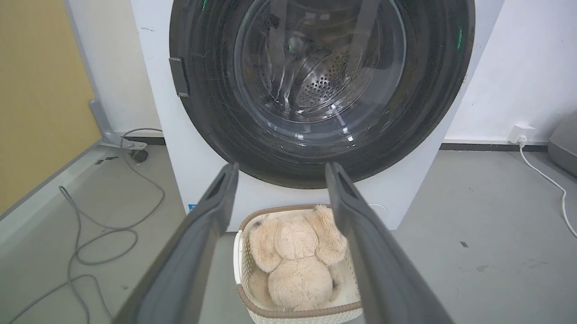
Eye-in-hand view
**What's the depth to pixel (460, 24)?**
32 centimeters

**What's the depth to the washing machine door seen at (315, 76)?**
45 centimeters

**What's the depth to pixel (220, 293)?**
51 centimeters

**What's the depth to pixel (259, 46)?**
39 centimeters

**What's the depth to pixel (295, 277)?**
44 centimeters

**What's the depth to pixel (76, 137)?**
80 centimeters

